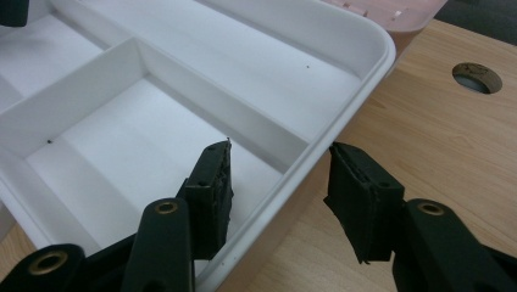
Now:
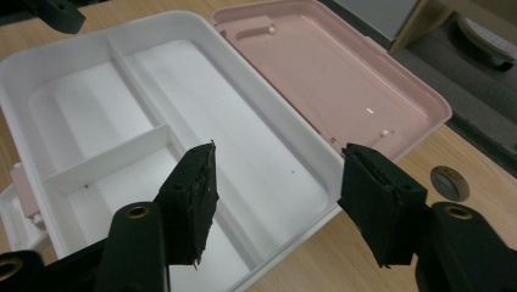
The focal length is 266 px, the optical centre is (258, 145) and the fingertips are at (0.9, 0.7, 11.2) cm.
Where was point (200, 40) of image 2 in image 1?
out of view
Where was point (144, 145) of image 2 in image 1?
[107, 76]
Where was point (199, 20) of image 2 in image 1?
out of view
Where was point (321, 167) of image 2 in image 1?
[341, 51]
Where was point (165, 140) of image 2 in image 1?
[138, 67]
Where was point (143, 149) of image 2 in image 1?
[108, 82]
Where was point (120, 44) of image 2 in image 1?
out of view
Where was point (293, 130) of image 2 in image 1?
[296, 22]
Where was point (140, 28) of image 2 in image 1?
out of view
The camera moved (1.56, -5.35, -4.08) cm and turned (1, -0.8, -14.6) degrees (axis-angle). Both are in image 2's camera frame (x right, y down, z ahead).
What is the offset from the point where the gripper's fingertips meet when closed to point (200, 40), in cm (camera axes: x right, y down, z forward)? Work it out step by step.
Match in image 1: out of view, so can't triangulate
Depth by eye ~ 25.1 cm
Right of the camera = (x - centre x) * depth / focal length = (200 - 258) * 25.1 / 266 = -5.5 cm
Down from the camera = (y - centre y) * depth / focal length = (40 - 145) * 25.1 / 266 = -9.9 cm
Offset = (right, down, depth) - fingertips = (-5.5, -9.9, 25.1) - (0.9, 0.7, 11.2) = (-6.4, -10.6, 13.9) cm
If I closed now, would that point be between the fingertips? no
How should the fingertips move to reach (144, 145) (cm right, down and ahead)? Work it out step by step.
Match in image 1: (107, 76)
Lens distortion: small
Without the rotation = (107, 76) rotated by (-1, 0.8, 14.6) degrees = (134, 47)
Disparity in y = 47 - 145 = -98 px
Pixels from centre = 47 - 145 = -98 px
Depth = (focal length * move down - pixels from centre * move ahead) / disparity = (266 * (-5.35) - (-98) * (-4.08)) / (-98) = (-1423.1 - 399.84) / (-98) = -1822.94 / (-98) = 18.6 cm
Right of the camera = (x - centre x) * depth / focal length = (144 - 258) * 18.6 / 266 = -8.0 cm
Down from the camera = (y - centre y) * depth / focal length = (145 - 145) * 18.6 / 266 = 0.0 cm
Offset = (right, down, depth) - fingertips = (-8.0, 0.0, 18.6) - (0.9, 0.7, 11.2) = (-8.9, -0.7, 7.4) cm
If I closed now, would that point be between the fingertips? no
